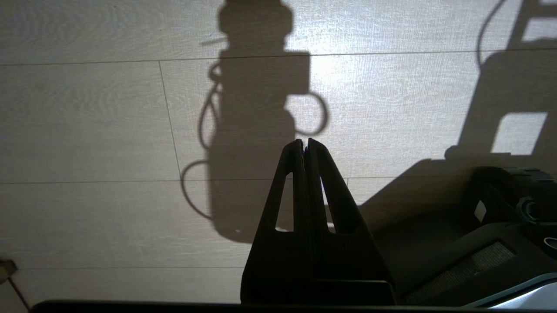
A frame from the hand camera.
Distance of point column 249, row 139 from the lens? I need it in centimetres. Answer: 45.4
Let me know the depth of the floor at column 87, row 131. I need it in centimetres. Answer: 45.7
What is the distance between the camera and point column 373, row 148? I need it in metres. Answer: 0.454
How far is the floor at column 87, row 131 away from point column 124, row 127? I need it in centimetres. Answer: 6.4
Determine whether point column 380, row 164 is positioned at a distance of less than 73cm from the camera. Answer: Yes.
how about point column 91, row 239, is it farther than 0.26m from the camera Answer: Yes.
